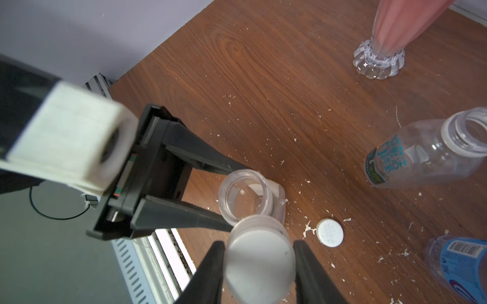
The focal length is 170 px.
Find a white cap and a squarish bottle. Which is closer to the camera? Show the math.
White cap: at (328, 228), depth ≈ 27.9 cm
Squarish bottle: at (435, 151), depth ≈ 17.0 cm
Comparison: 17.0 < 27.9
Closer: squarish bottle
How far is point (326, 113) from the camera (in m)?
0.349
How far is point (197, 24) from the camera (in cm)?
48.5
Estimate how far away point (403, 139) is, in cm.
19.7
